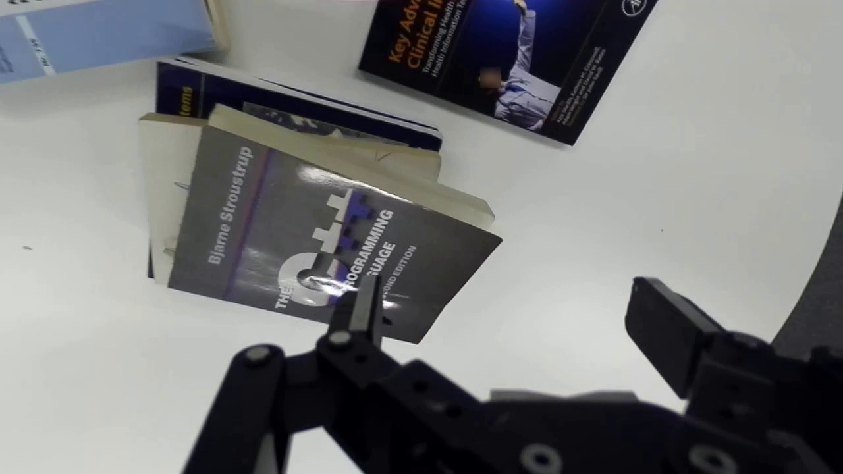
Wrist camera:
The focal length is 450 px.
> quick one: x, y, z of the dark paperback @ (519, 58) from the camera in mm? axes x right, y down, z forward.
[94, -161, 407]
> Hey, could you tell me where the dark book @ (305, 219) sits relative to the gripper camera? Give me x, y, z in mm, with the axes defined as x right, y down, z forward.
[-84, -13, 347]
